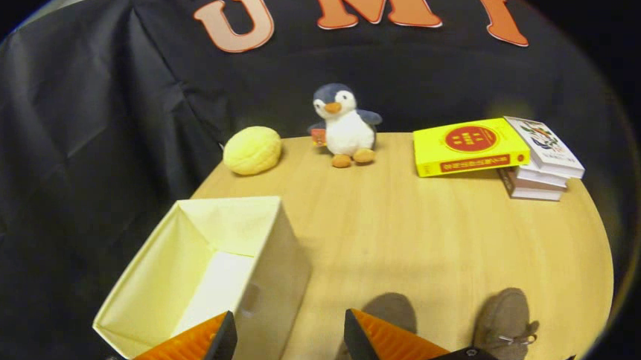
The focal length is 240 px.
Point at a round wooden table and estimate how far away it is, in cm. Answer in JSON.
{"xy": [434, 236], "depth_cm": 35.4}
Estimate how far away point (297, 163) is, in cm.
63.1
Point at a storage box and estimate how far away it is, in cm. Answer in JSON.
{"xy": [218, 273], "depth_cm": 41.5}
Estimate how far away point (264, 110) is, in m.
0.861
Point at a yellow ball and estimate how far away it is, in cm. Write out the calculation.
Location: (252, 150)
Edges: (223, 151), (281, 151)
Span in the image = 281 - 223 = 58 px
True span: about 15.2 cm
Depth = focal length * true span / span in the image = 240 * 15.2 / 58 = 62.9 cm
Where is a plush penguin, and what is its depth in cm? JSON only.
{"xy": [346, 126], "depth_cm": 51.4}
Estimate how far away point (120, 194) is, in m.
0.804
